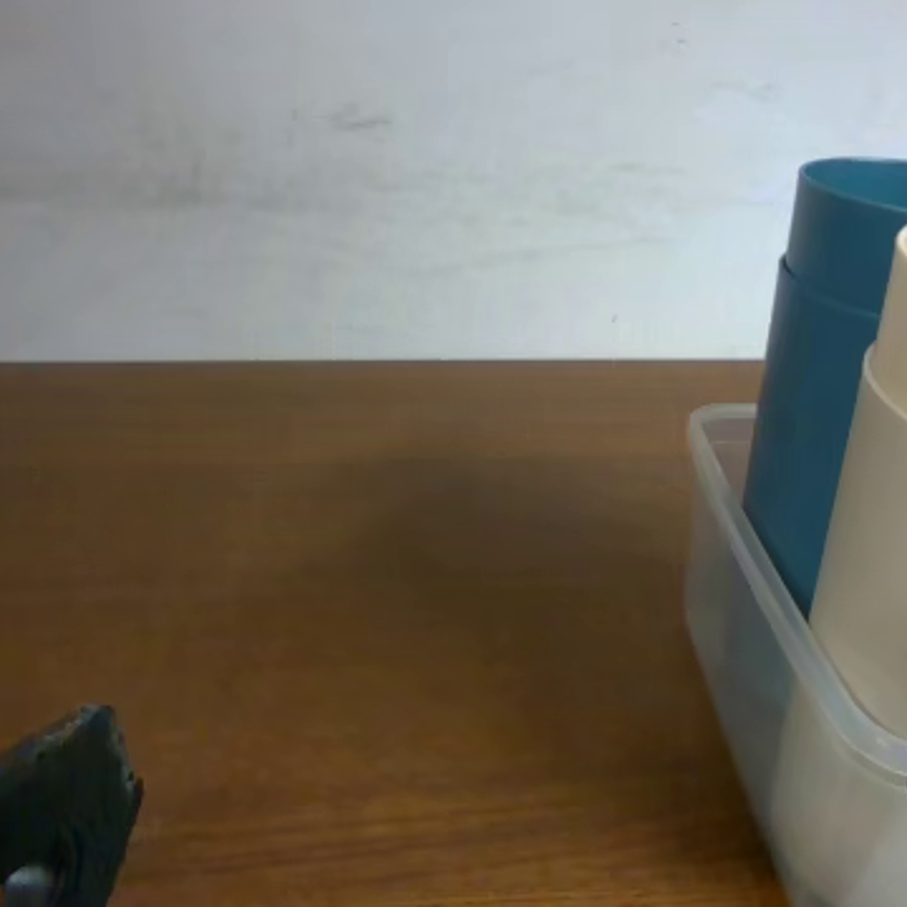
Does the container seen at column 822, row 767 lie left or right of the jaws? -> right
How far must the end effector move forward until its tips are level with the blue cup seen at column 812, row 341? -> ~0.181 meters
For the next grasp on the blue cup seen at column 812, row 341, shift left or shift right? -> right
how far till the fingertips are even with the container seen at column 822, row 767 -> ~0.093 meters
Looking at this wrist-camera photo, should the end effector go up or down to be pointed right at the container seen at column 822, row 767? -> down
